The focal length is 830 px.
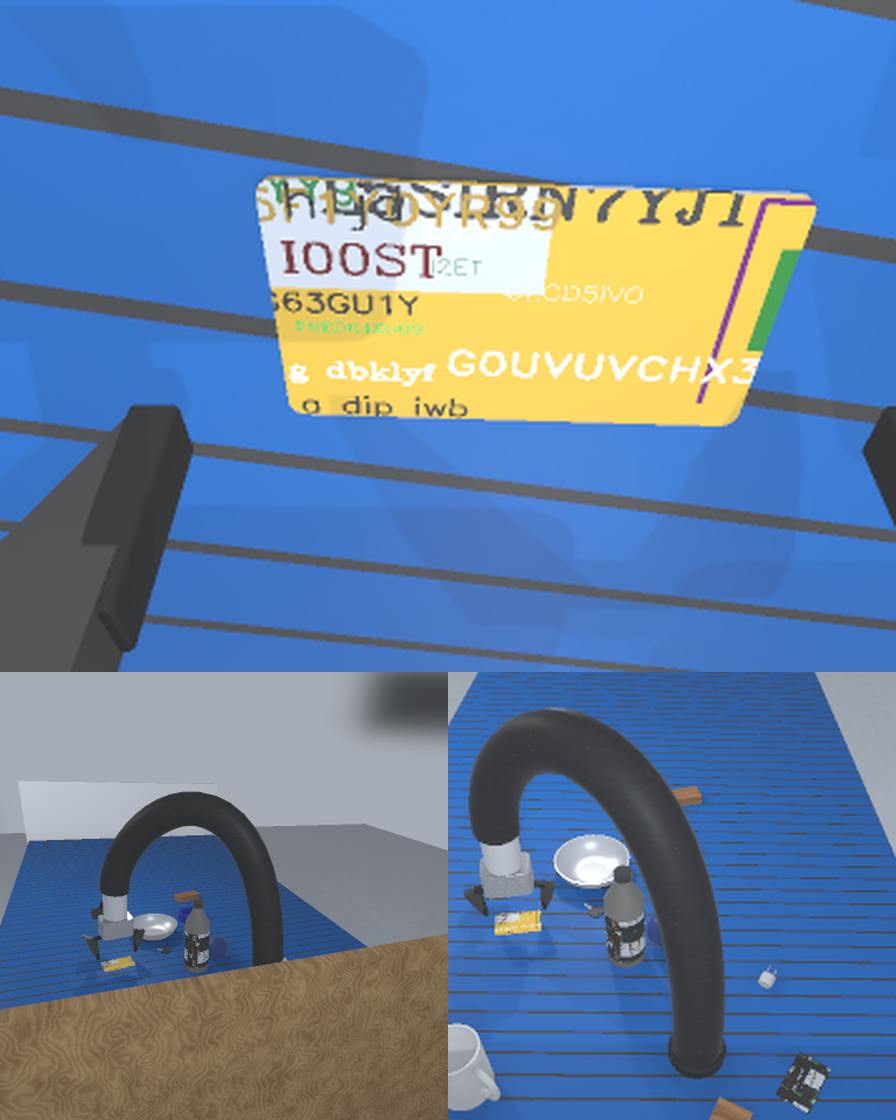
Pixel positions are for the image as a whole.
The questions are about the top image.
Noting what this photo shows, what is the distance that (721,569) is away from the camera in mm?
199

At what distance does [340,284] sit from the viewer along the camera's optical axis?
0.138 metres

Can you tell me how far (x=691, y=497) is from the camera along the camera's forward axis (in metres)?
0.179

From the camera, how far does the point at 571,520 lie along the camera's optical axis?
0.186 metres

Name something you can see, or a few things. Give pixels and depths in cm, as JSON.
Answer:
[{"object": "card", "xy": [525, 297], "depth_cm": 13.9}]

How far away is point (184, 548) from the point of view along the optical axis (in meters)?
0.197

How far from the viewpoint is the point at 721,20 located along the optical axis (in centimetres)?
10.6

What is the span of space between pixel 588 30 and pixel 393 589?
5.83 inches

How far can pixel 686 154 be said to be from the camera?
120mm

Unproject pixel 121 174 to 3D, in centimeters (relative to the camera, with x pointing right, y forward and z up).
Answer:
(-4.9, 12.5, 2.5)

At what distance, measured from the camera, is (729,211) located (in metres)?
0.126

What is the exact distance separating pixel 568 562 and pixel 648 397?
0.198ft

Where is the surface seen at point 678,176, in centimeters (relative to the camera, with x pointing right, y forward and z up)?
(3.5, 12.2, 2.4)
